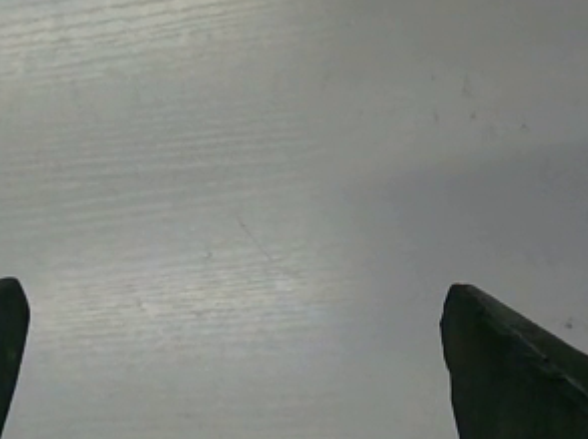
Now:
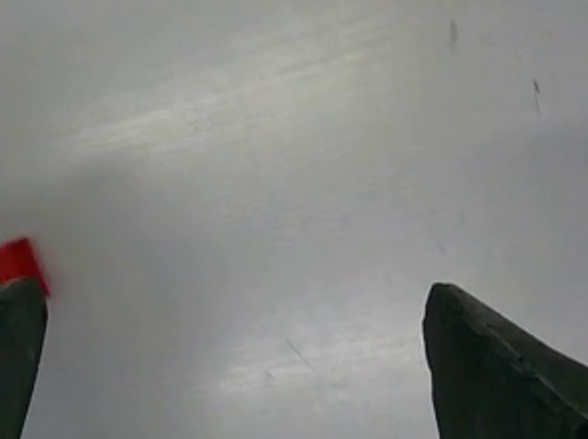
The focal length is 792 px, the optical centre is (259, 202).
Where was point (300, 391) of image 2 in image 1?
[245, 276]
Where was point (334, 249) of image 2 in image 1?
[310, 111]
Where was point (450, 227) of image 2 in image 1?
[451, 96]
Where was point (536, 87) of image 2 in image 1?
out of view
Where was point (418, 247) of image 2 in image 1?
[410, 117]
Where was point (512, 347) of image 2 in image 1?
on the gripper
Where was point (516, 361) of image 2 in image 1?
on the gripper
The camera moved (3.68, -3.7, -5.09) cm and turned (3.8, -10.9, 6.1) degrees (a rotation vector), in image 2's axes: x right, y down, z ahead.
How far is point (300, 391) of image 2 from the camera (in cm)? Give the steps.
In image 1: (245, 276)
Lens distortion: small
With the camera's turn undone = (245, 276) rotated by (-3.8, 10.9, -6.1) degrees = (408, 324)
Disparity in x = 408 - 300 = 108 px
Pixels from centre = 408 - 259 = 149 px
Depth = (focal length * move right - pixels from centre * move ahead) / disparity = (792 * 3.68 - 149 * (-5.09)) / 108 = (2914.56 - (-758.41)) / 108 = 3672.97 / 108 = 34.0 cm
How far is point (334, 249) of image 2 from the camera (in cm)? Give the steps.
In image 1: (310, 111)
Lens distortion: small
With the camera's turn undone = (310, 111) rotated by (-3.8, 10.9, -6.1) degrees = (457, 149)
Disparity in x = 457 - 334 = 123 px
Pixels from centre = 457 - 259 = 198 px
Depth = (focal length * move right - pixels from centre * move ahead) / disparity = (792 * 3.68 - 198 * (-5.09)) / 123 = (2914.56 - (-1007.82)) / 123 = 3922.38 / 123 = 31.9 cm
